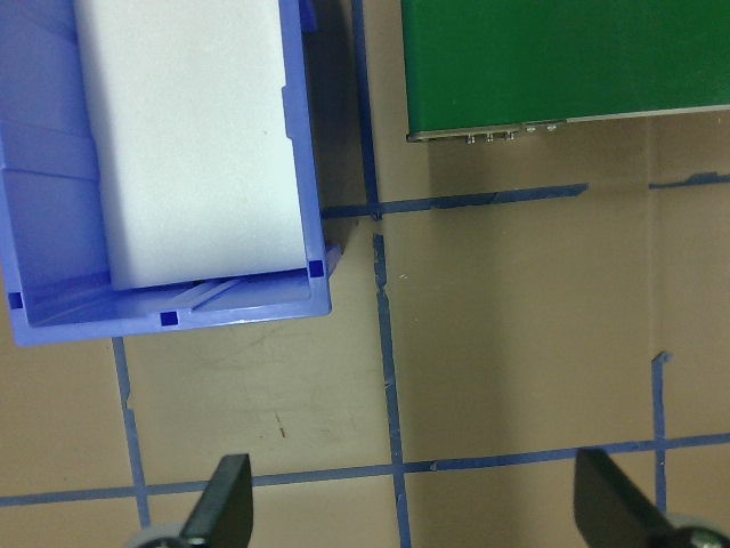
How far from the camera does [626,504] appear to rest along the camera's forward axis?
11.4 cm

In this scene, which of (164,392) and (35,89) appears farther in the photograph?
(164,392)

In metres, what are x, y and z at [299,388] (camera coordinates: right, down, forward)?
(-0.063, 0.103, 0.477)

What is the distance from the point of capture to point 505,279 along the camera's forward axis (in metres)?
0.461

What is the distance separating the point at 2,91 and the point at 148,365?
24.8 centimetres

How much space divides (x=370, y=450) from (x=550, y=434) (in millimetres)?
164

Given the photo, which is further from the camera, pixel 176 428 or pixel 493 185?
pixel 176 428

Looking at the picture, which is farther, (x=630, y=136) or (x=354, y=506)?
(x=354, y=506)

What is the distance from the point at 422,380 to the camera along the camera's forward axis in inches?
18.66

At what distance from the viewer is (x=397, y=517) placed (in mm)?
491

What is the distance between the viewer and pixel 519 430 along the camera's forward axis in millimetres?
478

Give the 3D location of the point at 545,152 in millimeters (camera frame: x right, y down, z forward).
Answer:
(149, -103, 447)

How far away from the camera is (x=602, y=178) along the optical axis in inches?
17.68

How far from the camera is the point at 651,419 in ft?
1.556

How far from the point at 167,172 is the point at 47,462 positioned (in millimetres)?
300

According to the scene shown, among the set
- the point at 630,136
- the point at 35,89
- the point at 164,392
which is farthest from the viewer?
the point at 164,392

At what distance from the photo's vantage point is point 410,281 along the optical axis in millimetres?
463

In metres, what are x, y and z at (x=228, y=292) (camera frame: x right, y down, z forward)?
(-0.104, 0.013, 0.389)

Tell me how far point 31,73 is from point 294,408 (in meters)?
0.328

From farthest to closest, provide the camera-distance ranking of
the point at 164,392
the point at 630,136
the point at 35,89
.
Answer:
the point at 164,392 → the point at 630,136 → the point at 35,89

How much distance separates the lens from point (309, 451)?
1.589ft

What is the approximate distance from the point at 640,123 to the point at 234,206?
0.344m

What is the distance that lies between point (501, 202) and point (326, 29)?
20.6cm
